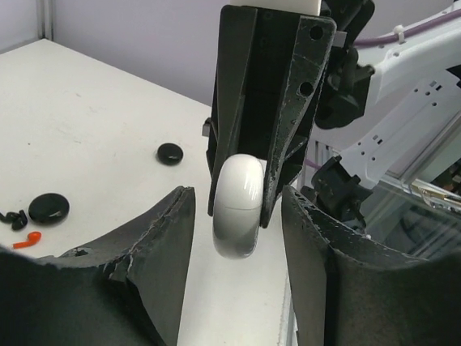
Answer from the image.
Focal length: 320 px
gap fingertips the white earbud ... 2.1 centimeters
